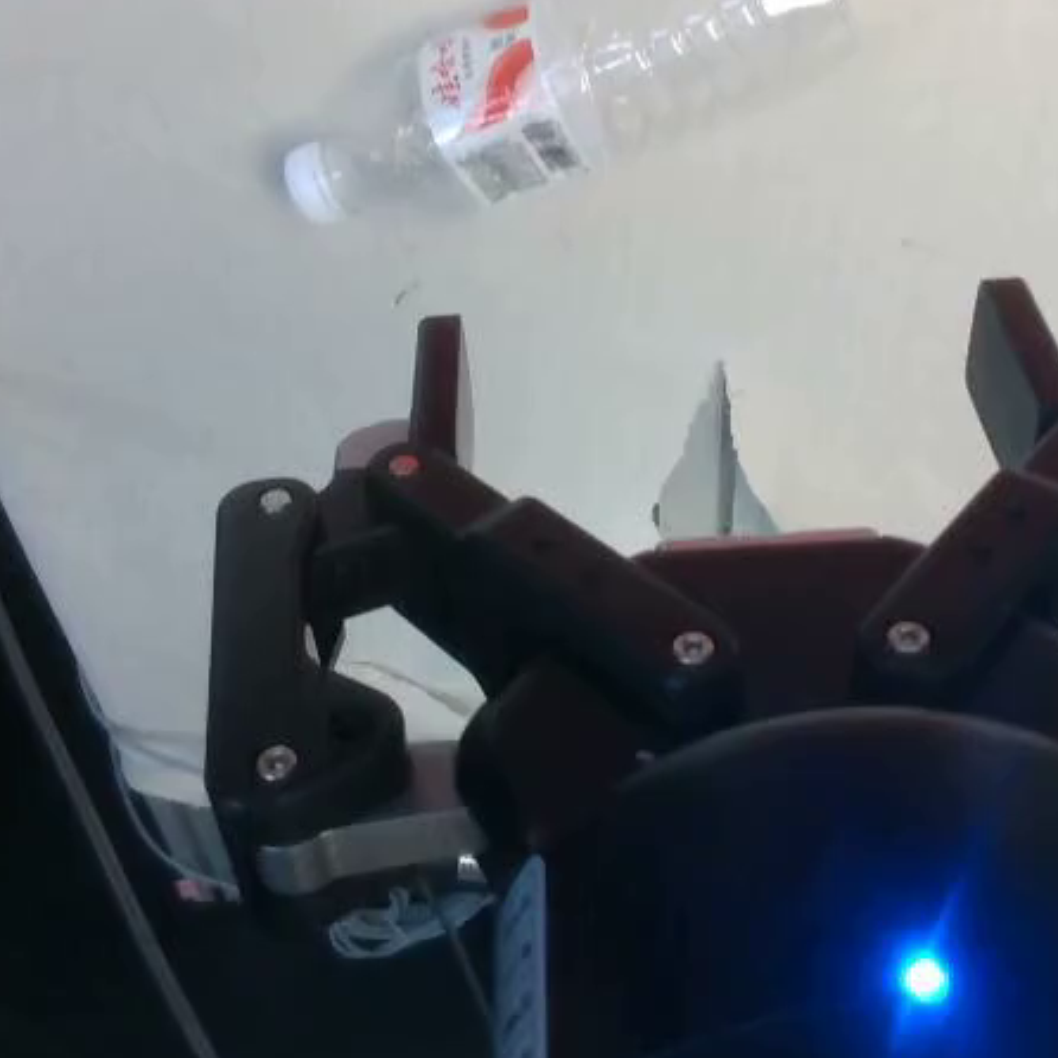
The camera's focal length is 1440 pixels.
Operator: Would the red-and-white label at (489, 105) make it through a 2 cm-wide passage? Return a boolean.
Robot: False
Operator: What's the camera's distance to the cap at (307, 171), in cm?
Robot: 56.8 cm.
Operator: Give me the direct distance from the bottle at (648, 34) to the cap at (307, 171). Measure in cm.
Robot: 14.7 cm.
